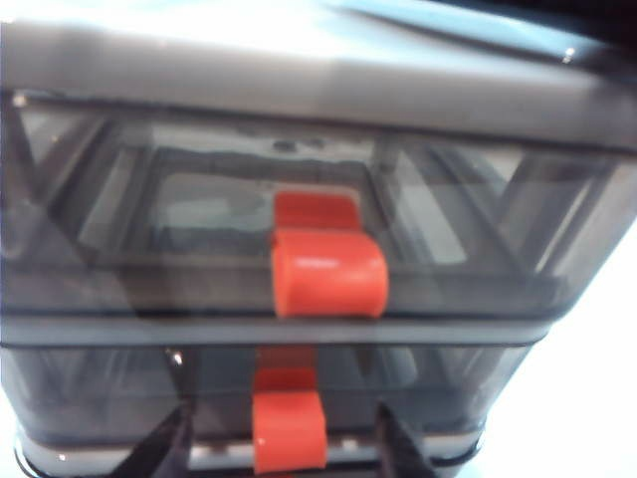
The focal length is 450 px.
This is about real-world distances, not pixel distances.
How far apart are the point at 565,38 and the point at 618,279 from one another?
0.921 feet

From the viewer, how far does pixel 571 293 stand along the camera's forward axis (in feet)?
0.374

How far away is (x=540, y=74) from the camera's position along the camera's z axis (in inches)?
3.37

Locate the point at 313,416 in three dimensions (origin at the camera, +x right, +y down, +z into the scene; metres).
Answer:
(-0.003, 0.041, 0.106)

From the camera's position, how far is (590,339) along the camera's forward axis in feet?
0.849

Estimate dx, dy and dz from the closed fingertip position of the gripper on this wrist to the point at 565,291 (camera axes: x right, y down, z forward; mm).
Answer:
(69, -25, 19)

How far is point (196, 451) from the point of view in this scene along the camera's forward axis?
12.1cm

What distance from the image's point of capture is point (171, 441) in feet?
0.276

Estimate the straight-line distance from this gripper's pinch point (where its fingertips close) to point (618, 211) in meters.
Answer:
0.087

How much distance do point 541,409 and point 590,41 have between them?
181 millimetres

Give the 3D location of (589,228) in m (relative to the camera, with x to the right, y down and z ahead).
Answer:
(0.061, -0.003, 0.106)

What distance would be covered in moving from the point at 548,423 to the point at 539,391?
0.059 feet

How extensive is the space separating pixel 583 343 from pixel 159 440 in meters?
0.245

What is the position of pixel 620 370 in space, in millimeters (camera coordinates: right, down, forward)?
(156, 70, 241)

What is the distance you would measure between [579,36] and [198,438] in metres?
0.128

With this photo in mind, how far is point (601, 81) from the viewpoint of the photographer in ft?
0.285

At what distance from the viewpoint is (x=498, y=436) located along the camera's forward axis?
0.651 feet

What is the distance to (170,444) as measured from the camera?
83mm

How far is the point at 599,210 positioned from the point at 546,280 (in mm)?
21

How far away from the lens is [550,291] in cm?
11.4
